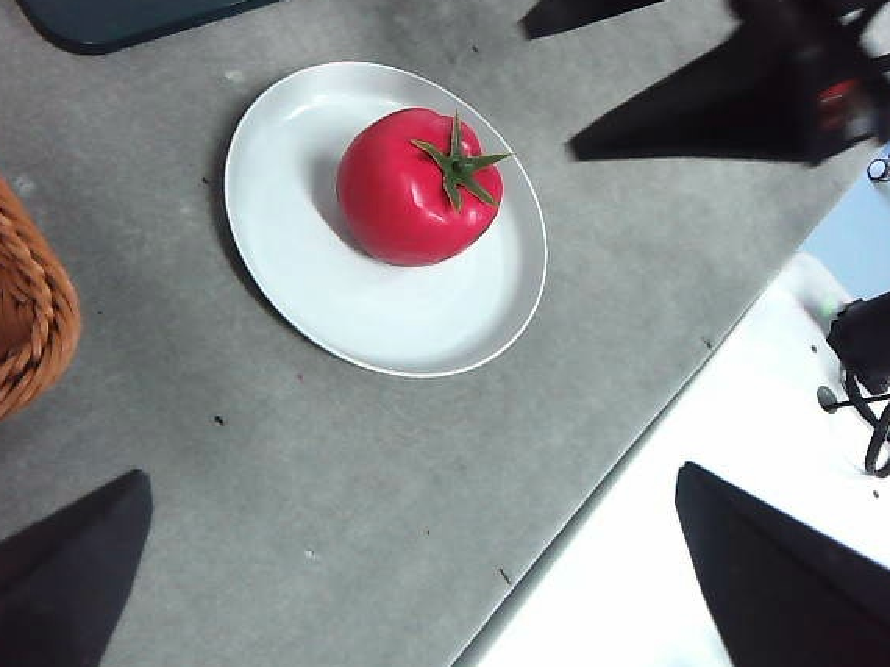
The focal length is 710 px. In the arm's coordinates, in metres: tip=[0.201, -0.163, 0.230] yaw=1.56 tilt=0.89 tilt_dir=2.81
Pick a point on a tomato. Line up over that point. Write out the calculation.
Tomato: at (416, 185)
Spot straight below the gripper: (237, 600)
Gap right in the image ≈ 0.053 m
Gap up in the image ≈ 0.179 m
Image right, in the arm's axes = (cos(yaw), sin(yaw)) = (cos(1.56), sin(1.56)) = (0.011, 1.000)
Image up, in the arm's axes = (-sin(yaw), cos(yaw)) = (-1.000, 0.011)
Move = gap right × image right + gap up × image up = 0.053 × (0.011, 1.000) + 0.179 × (-1.000, 0.011) = (-0.178, 0.055) m
New position = tip + move = (0.201, -0.163) + (-0.178, 0.055) = (0.023, -0.108) m
Distance to move = √((-0.178)² + 0.055²) = 0.186 m
Lined up before moving (within 0.02 m)? 0.186 ≥ 0.02, so no
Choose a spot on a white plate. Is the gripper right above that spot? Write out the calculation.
White plate: at (437, 321)
Spot straight below the gripper: (237, 600)
Gap right in the image ≈ 0.091 m
Gap up in the image ≈ 0.144 m
Image right, in the arm's axes = (cos(yaw), sin(yaw)) = (cos(1.56), sin(1.56)) = (0.011, 1.000)
Image up, in the arm's axes = (-sin(yaw), cos(yaw)) = (-1.000, 0.011)
Move = gap right × image right + gap up × image up = 0.091 × (0.011, 1.000) + 0.144 × (-1.000, 0.011) = (-0.143, 0.093) m
New position = tip + move = (0.201, -0.163) + (-0.143, 0.093) = (0.058, -0.070) m
Distance to move = √((-0.143)² + 0.093²) = 0.171 m
Lined up (within 0.02 m)? 0.171 ≥ 0.02, so no
